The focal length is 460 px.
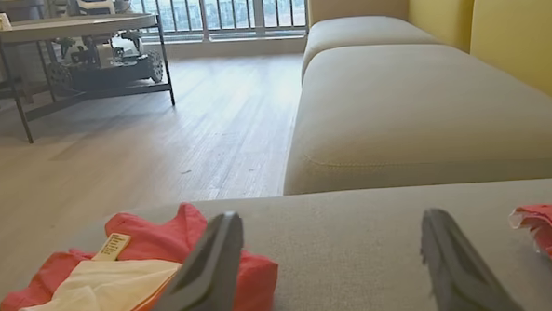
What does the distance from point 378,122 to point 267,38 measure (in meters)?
3.408

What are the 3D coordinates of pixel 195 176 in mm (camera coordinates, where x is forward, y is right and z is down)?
(1633, -275, 74)

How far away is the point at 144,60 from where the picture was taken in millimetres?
3059

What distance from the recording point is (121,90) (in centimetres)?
278.2

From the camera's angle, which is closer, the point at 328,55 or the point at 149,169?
the point at 328,55

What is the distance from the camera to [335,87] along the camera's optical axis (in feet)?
3.597

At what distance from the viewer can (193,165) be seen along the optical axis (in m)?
1.737

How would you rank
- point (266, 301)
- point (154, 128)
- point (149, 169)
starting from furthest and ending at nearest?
point (154, 128) → point (149, 169) → point (266, 301)

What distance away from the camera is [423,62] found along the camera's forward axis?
1299 mm

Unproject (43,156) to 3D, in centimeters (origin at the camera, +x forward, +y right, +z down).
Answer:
(194.1, -92.7, 0.8)

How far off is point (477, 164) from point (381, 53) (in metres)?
0.864

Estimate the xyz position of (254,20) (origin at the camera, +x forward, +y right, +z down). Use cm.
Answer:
(414.6, -16.9, -118.6)

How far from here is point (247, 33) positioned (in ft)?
13.745

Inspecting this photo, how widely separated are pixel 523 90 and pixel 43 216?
1378 millimetres

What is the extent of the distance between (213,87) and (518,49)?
2.022 metres

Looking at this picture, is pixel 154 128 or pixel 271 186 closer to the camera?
pixel 271 186

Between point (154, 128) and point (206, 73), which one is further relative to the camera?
point (206, 73)

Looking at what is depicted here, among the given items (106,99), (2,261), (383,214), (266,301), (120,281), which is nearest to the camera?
(266,301)

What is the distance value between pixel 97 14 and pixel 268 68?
1.154m

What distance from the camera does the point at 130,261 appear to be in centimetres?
39.9

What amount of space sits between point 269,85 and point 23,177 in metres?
1.528

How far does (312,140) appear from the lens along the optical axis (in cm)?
80.1

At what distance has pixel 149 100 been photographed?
2738mm
